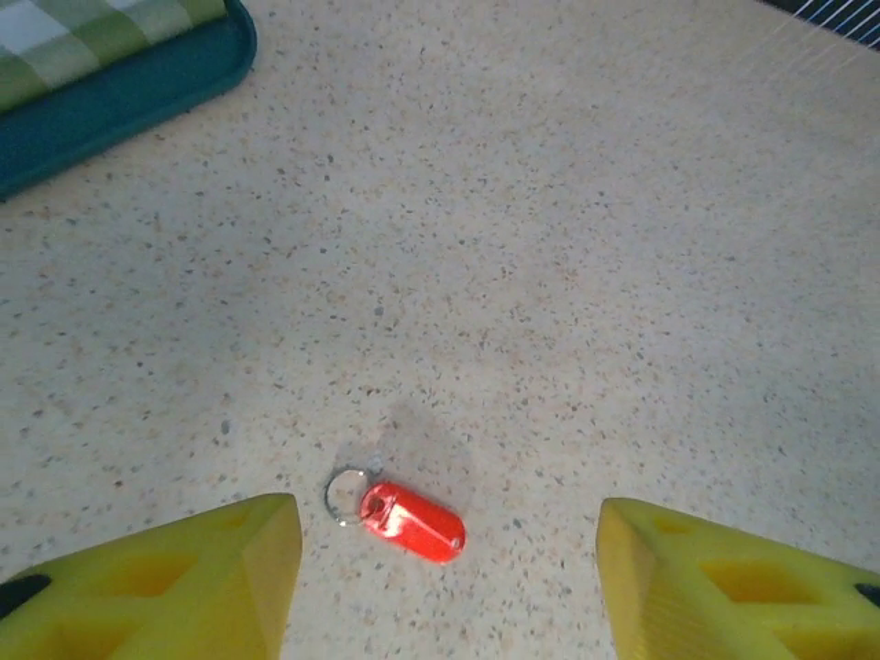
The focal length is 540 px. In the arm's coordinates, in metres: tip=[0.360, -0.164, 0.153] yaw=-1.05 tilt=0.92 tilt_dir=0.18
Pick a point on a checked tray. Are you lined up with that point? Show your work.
Checked tray: at (138, 76)
Spot straight below the gripper: (309, 531)
Gap right in the picture ≈ -0.097 m
Gap up in the picture ≈ 0.193 m
Picture right, in the arm's axes = (cos(yaw), sin(yaw)) = (cos(-1.05), sin(-1.05)) = (0.498, -0.867)
Picture up, in the arm's axes = (-sin(yaw), cos(yaw)) = (0.867, 0.498)
Move = gap right · picture right + gap up · picture up = -0.097 · (0.498, -0.867) + 0.193 · (0.867, 0.498) = (0.119, 0.180) m
Target = tip + move = (0.360, -0.164) + (0.119, 0.180) = (0.479, 0.016) m
Length of the move = √(0.119² + 0.180²) = 0.216 m
Lined up (within 0.02 m)? 0.216 ≥ 0.02, so no
